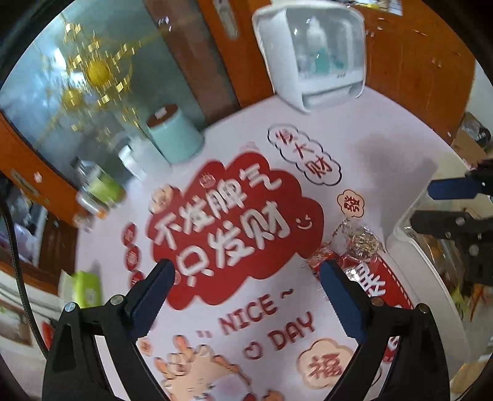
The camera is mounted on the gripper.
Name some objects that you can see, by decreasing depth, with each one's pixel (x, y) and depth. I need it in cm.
wooden cabinet: [242, 58]; 40.4 cm
teal canister: [175, 136]; 39.8 cm
white plastic bottle: [141, 157]; 39.4 cm
red snack packet: [324, 252]; 26.0 cm

